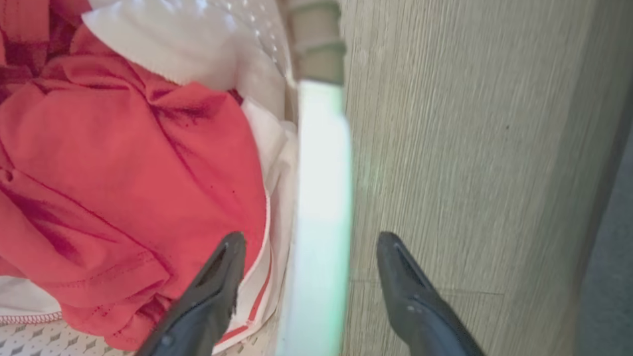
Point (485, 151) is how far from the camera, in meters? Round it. The depth is 0.24m.
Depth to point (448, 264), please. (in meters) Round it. 0.26m from the camera.
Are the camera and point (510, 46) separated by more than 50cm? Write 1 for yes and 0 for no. 0
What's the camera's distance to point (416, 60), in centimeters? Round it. It's roughly 23cm from the lens.
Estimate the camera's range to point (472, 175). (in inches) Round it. The depth is 10in.
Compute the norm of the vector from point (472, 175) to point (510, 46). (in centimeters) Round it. The distance is about 9cm.
